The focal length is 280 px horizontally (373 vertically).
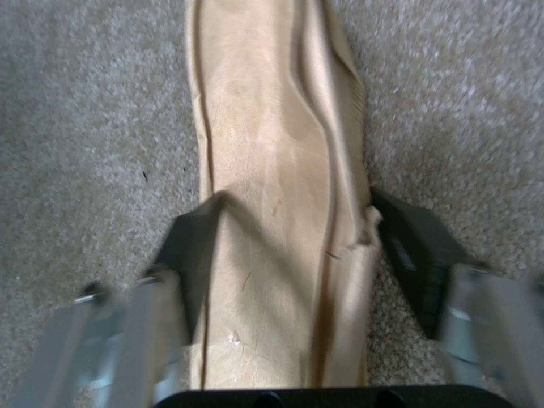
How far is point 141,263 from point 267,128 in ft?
0.317

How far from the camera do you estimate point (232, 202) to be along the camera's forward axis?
5.41 inches

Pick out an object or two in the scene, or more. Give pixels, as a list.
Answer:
- flat brown paper bag (272, 170)

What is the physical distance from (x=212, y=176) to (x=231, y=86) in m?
0.036

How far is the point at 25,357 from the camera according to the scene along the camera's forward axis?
6.85 inches

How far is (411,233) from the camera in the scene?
92 millimetres

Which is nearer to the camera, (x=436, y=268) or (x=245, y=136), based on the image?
(x=436, y=268)

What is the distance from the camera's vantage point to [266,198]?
13.2 centimetres

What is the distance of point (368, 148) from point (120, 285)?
0.152 metres

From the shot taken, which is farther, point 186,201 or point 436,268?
point 186,201

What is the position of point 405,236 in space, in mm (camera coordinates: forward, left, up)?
(96, -47, -9)

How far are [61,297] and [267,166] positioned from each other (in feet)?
0.482

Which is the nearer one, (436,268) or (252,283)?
(436,268)

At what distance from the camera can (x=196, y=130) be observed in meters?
0.148

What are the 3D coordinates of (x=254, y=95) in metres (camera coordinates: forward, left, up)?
(0.135, 0.009, 0.040)

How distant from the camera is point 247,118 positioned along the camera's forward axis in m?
0.136

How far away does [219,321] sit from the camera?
137 millimetres

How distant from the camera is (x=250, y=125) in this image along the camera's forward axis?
0.136 meters
